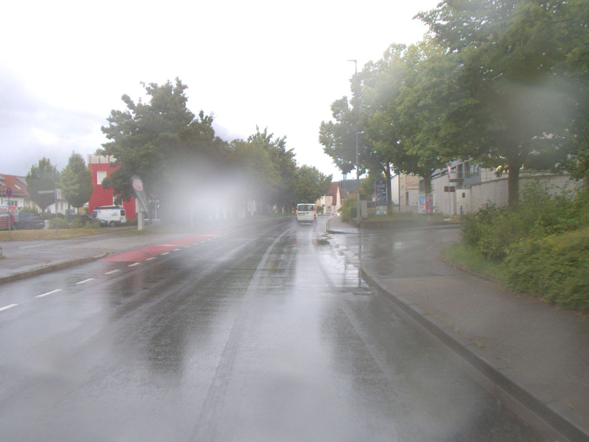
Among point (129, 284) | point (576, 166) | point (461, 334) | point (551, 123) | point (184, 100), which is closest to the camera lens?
point (461, 334)

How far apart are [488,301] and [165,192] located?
1353 inches

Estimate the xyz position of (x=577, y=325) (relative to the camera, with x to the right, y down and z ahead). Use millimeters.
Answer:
(3288, 1160, 7663)

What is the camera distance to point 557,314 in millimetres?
8526

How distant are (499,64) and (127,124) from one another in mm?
30145

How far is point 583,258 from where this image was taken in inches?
360

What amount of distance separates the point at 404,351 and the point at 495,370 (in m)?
1.38

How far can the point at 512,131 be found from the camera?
16199mm

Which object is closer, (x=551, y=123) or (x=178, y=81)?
(x=551, y=123)

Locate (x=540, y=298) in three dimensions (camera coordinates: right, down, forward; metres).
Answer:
(3.67, 1.10, 9.81)

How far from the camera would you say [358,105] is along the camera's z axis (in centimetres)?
4376

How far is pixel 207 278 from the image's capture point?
41.3 meters

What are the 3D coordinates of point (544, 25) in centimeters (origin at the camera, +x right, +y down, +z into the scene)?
(281, -209, 734)

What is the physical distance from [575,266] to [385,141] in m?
29.7

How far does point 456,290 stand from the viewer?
1125 cm

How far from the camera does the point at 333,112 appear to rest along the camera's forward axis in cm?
4368

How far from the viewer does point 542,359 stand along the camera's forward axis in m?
6.13

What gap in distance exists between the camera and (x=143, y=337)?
26.1 ft

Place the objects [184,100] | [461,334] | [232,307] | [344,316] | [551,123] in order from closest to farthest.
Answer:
[461,334], [344,316], [232,307], [551,123], [184,100]

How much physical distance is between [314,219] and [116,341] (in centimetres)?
4987

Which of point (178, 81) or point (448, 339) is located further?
point (178, 81)

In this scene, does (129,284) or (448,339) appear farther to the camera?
(129,284)

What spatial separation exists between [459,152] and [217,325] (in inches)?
455
